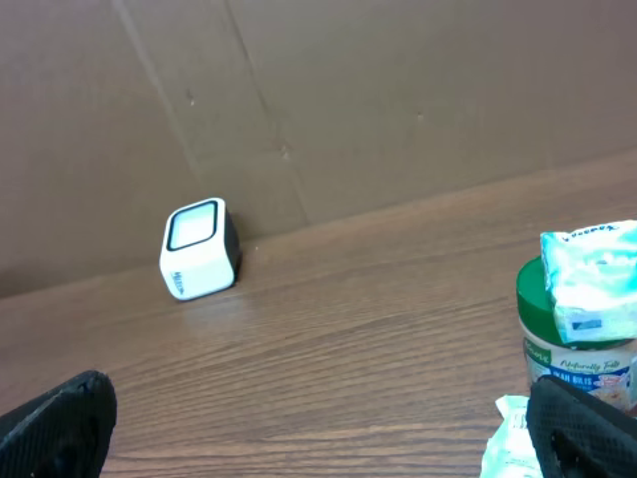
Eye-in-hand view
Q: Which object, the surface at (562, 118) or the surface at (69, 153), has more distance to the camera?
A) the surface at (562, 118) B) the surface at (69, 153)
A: B
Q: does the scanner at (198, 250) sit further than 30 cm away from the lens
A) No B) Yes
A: B
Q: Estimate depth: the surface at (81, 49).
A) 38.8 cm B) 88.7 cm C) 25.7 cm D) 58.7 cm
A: D
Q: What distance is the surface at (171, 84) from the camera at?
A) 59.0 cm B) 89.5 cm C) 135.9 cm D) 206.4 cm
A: A
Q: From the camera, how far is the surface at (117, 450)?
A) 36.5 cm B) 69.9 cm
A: A
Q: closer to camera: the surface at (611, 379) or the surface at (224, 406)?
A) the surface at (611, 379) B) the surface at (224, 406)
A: A
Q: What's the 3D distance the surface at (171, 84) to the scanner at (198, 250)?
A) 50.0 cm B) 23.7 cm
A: B
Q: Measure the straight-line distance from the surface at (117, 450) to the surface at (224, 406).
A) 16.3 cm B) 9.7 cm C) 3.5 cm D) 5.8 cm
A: B
